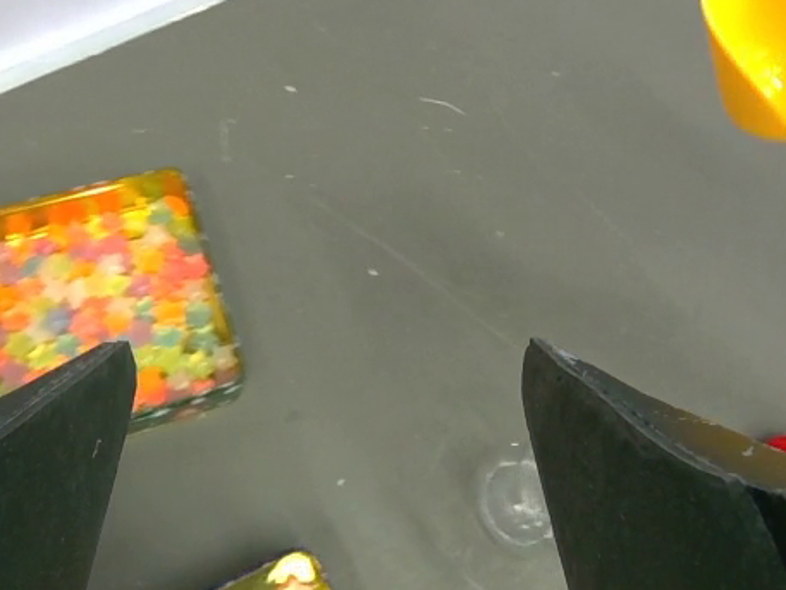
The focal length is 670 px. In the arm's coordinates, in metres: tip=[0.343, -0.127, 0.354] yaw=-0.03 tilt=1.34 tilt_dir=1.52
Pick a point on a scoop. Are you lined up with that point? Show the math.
Scoop: at (785, 64)
Where the gripper would land if lowered vertically: (288, 523)
Gap right in the picture ≈ 0.228 m
Gap up in the picture ≈ 0.180 m
Picture right, in the arm's axes = (cos(yaw), sin(yaw)) = (cos(-0.03), sin(-0.03)) = (1.000, -0.030)
Picture up, in the arm's axes = (-sin(yaw), cos(yaw)) = (0.030, 1.000)
Move = gap right × picture right + gap up × picture up = 0.228 × (1.000, -0.030) + 0.180 × (0.030, 1.000) = (0.233, 0.173) m
New position = tip + move = (0.343, -0.127) + (0.233, 0.173) = (0.576, 0.046) m
Length of the move = √(0.233² + 0.173²) = 0.290 m
Lined up (within 0.02 m)? 0.290 ≥ 0.02, so no
